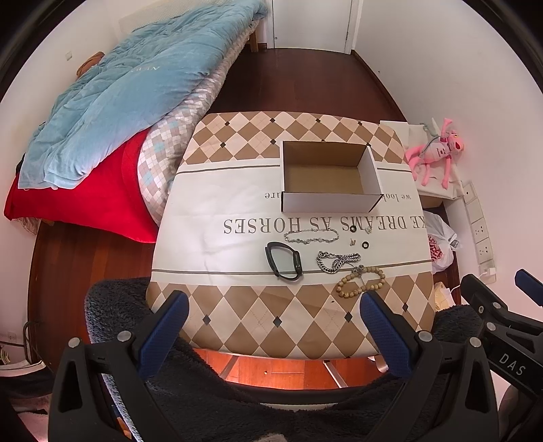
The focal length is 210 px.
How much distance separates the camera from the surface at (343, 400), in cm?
27.6 cm
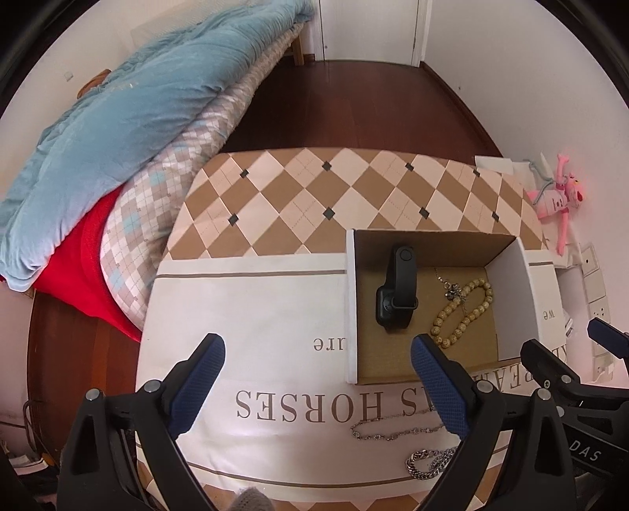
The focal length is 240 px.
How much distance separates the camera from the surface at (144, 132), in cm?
27.8 cm
